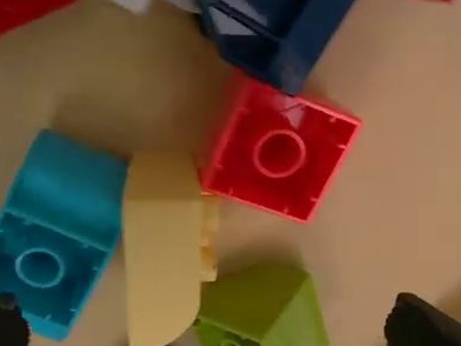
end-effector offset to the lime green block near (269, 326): 20 mm right, 34 mm down and 30 mm forward.
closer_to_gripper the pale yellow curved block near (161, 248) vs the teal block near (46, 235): The pale yellow curved block.
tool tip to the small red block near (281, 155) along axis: 42 mm.
